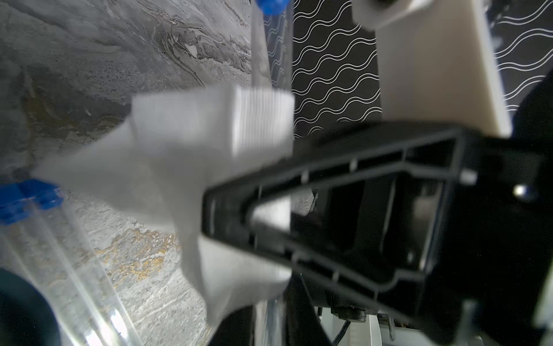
Q1. In terms of distance from the camera, does the point at (106, 301) exceed the point at (202, 61)?
A1. No

Q2. What's the depth to the point at (98, 212)? No need to be exact. Use a full sentence.
A2. Along the camera's viewing axis, the point at (98, 212) is 15 cm out.

Q3. Estimate the true distance between the point at (132, 288) and the point at (106, 301). No need to be exact. Use a full sentence.
A3. The distance from the point at (132, 288) to the point at (106, 301) is 2 cm.

Q4. Which is closer to where the photo was taken from, the point at (90, 77) or the point at (45, 76)? Use a full sentence.
A4. Of the point at (90, 77) and the point at (45, 76), the one in front from the camera's view is the point at (45, 76).

Q5. From this vantage point, how far off is the point at (132, 288)? No need to be exact. Use a full sentence.
A5. The distance from the camera to the point at (132, 288) is 16 cm.

